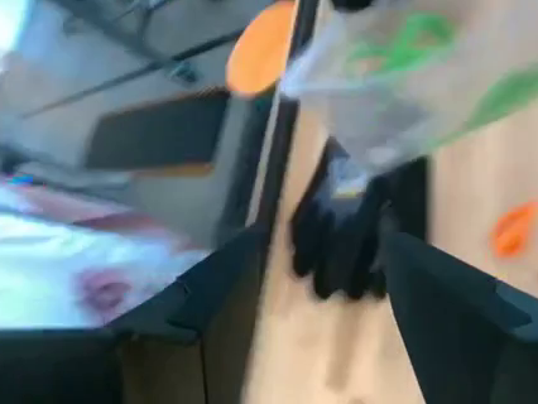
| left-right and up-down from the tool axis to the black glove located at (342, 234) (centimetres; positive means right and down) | (4.0, 12.3) |
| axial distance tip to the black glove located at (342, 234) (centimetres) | 24.7 |
